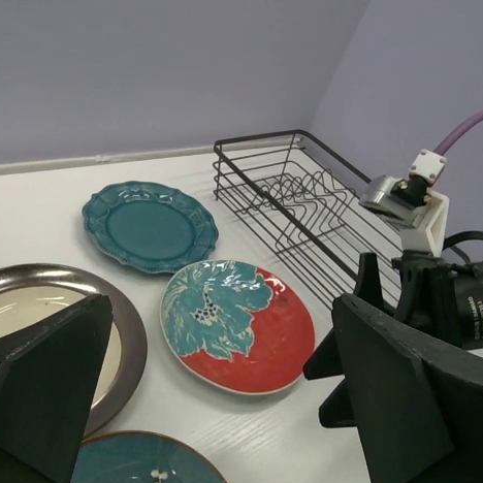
Teleop check — nudging the hand 0.3 metres forward, would it still be short of the red-and-teal leaf plate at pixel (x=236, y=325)? Reply YES or NO.
NO

